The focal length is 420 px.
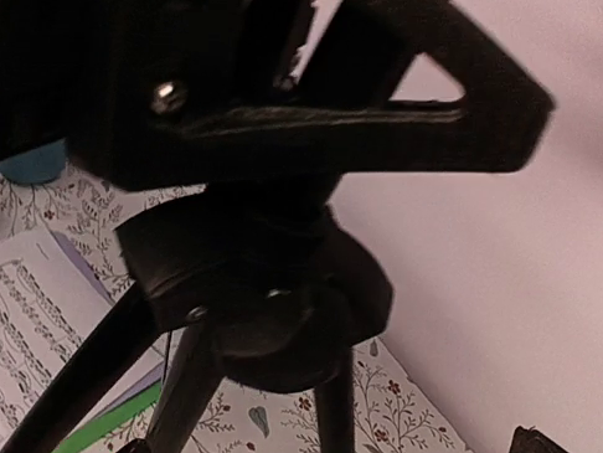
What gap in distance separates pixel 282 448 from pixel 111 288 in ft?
0.757

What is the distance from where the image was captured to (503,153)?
6.4 cm

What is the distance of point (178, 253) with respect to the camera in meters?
0.081

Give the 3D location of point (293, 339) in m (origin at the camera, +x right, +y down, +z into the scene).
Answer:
(-0.002, 0.020, 0.073)

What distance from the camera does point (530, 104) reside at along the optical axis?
0.060 meters

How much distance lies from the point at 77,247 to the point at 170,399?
13.48 inches

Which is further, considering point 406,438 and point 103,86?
point 406,438

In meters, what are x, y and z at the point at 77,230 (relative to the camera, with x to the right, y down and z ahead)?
(-0.255, 0.002, 0.436)

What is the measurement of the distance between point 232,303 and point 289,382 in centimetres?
2.0

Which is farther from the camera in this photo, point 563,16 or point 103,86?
point 563,16

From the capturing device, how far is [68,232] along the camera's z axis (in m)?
0.426

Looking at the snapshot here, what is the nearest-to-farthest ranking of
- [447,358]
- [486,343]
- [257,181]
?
[257,181] < [486,343] < [447,358]

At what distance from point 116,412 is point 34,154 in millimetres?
315

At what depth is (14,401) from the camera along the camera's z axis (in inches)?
10.35

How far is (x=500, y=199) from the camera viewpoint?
1.357ft

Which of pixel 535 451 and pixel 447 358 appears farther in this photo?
pixel 447 358

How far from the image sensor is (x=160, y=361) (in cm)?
36.2

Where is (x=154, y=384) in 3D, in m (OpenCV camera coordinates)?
(-0.131, 0.136, 0.339)

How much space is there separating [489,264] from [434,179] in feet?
0.379

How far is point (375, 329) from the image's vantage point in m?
0.098

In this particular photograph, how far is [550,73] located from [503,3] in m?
0.099

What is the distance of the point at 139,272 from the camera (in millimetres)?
78

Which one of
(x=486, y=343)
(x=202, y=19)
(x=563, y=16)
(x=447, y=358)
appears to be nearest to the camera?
(x=202, y=19)
